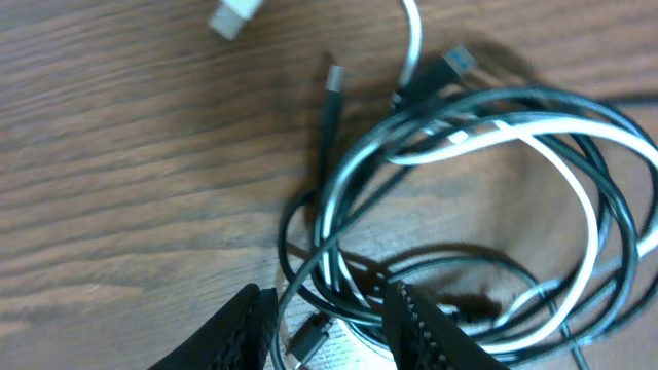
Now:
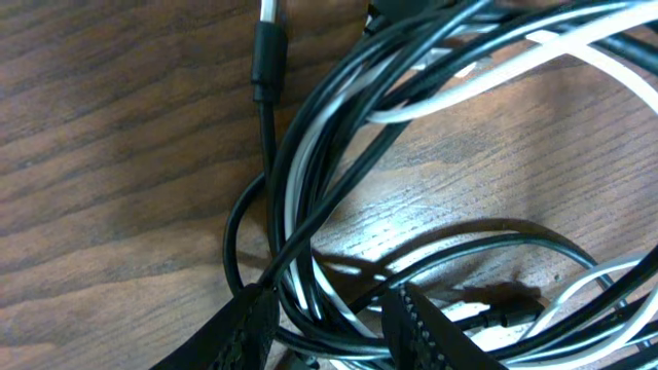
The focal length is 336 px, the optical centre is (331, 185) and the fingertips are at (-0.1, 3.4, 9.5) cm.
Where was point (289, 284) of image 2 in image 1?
[320, 267]
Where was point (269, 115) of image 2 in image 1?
[324, 149]
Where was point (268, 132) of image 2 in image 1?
[322, 160]
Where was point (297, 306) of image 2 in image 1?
[324, 282]
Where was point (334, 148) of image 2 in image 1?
[365, 177]
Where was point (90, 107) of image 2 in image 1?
[207, 128]
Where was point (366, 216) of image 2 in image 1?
[378, 228]
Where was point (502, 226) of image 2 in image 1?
[475, 249]
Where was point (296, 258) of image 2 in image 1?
[328, 251]
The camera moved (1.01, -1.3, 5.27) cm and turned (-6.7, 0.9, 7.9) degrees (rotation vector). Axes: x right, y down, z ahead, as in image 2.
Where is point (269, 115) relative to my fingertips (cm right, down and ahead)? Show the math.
Same point in image 1: (324, 149)
Lens distortion: small
Corrected for the turn = (324, 149) rotated by (6.7, -0.9, -7.9) degrees = (311, 110)
Disparity in x = 311 − 269 = 42 px
Pixels from centre = 311 − 331 = -20 px
Depth = (focal length × move right − pixels from centre × move ahead) / disparity = (336 × 1.01 − (-20) × 5.27) / 42 = (339.36 − (-105.4)) / 42 = 444.76 / 42 = 10.6 cm
Right of the camera = (x − centre x) × depth / focal length = (269 − 331) × 10.6 / 336 = -2.0 cm
Down from the camera = (y − centre y) × depth / focal length = (115 − 185) × 10.6 / 336 = -2.2 cm
Offset = (right, down, depth) − fingertips = (-2.0, -2.2, 10.6) − (-0.1, 3.4, 9.5) = (-1.9, -5.6, 1.1) cm
Between the fingers? no
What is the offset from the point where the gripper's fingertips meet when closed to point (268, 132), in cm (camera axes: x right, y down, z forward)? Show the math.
Same point in image 1: (322, 160)
Lens distortion: small
Corrected for the turn = (322, 160) rotated by (6.7, -0.9, -7.9) degrees = (310, 122)
Disparity in x = 310 − 268 = 42 px
Pixels from centre = 310 − 331 = -21 px
Depth = (focal length × move right − pixels from centre × move ahead) / disparity = (336 × 1.01 − (-21) × 5.27) / 42 = (339.36 − (-110.67)) / 42 = 450.03 / 42 = 10.7 cm
Right of the camera = (x − centre x) × depth / focal length = (268 − 331) × 10.7 / 336 = -2.0 cm
Down from the camera = (y − centre y) × depth / focal length = (132 − 185) × 10.7 / 336 = -1.7 cm
Offset = (right, down, depth) − fingertips = (-2.0, -1.7, 10.7) − (-0.1, 3.4, 9.5) = (-1.9, -5.1, 1.2) cm
Between the fingers? no
